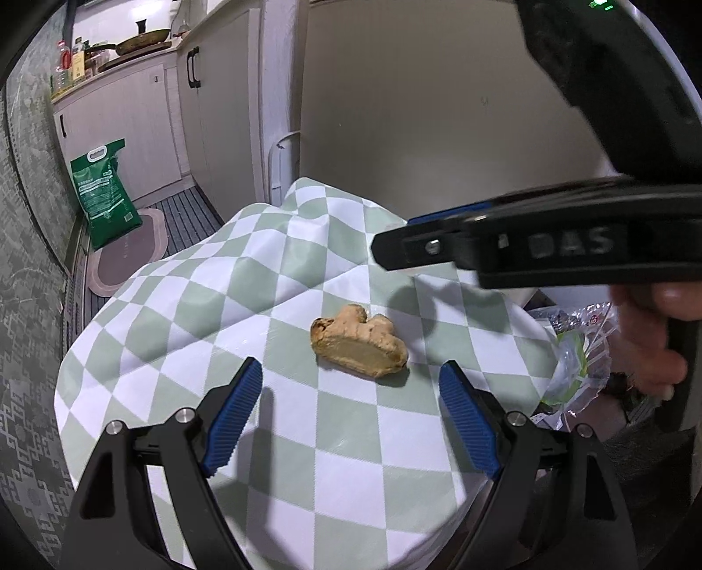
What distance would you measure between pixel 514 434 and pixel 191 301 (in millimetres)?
166

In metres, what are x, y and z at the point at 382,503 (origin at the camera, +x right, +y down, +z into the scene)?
(0.014, 0.087, 0.084)

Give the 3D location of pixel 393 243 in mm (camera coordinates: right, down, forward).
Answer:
(20, -21, 117)

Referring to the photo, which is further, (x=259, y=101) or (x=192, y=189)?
(x=192, y=189)

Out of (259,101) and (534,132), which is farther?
(259,101)

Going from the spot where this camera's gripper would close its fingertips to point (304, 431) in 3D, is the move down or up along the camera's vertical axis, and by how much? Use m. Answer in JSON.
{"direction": "down", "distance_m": 0.030}

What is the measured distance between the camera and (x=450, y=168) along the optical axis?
0.23 metres

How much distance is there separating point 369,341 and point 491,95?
0.22 m

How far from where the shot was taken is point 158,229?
0.88 metres

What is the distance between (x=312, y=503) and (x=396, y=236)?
12.2 cm

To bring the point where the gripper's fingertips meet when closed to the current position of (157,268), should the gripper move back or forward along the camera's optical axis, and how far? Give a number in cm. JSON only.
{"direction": "forward", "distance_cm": 4.8}

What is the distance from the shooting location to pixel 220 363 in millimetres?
126

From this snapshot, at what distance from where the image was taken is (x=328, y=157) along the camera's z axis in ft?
1.21

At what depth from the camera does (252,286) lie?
153 mm

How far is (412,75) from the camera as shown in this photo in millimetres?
199

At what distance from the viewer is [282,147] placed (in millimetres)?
425

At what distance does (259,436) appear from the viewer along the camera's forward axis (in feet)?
0.35

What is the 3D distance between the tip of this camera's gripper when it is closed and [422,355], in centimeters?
4.1

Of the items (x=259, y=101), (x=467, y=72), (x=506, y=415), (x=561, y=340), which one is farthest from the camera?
(x=561, y=340)

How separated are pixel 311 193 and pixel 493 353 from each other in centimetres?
19.4

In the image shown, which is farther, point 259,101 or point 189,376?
point 259,101

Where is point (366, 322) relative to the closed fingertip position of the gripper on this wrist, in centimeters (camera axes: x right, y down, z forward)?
(1.0, -1.8, 1.5)

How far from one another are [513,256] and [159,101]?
131.6cm

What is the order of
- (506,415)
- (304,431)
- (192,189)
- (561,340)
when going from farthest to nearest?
(192,189)
(561,340)
(304,431)
(506,415)

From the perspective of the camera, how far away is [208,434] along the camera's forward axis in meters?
0.07

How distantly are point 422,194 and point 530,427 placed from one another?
0.868ft

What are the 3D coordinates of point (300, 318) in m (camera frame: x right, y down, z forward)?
(-0.027, 0.016, 0.150)
